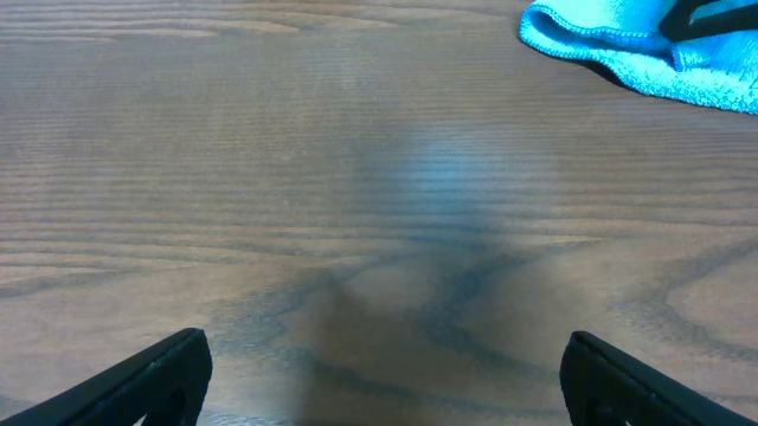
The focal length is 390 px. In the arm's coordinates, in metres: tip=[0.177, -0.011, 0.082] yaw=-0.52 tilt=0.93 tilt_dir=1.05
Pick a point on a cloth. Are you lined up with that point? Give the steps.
Cloth: at (699, 71)
Spot straight below the gripper: (379, 378)
Error right in the image: about 0.211 m
Error up in the image: about 0.187 m
Image right, in the arm's axes = (cos(yaw), sin(yaw)) = (cos(-0.52), sin(-0.52)) = (0.868, -0.497)
Image up, in the arm's axes = (-sin(yaw), cos(yaw)) = (0.497, 0.868)
Move = error right * image right + error up * image up = 0.211 * (0.868, -0.497) + 0.187 * (0.497, 0.868) = (0.276, 0.057) m
New position = tip + move = (0.177, -0.011) + (0.276, 0.057) = (0.453, 0.046) m
Length of the move = sqrt(0.276^2 + 0.057^2) = 0.282 m
Lined up (within 0.02 m)? 0.282 >= 0.02, so no
